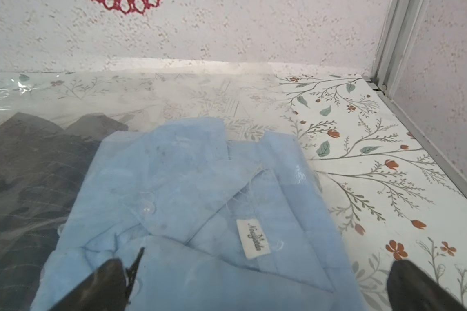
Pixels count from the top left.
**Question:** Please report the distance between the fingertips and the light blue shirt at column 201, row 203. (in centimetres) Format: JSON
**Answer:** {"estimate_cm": 13.6}

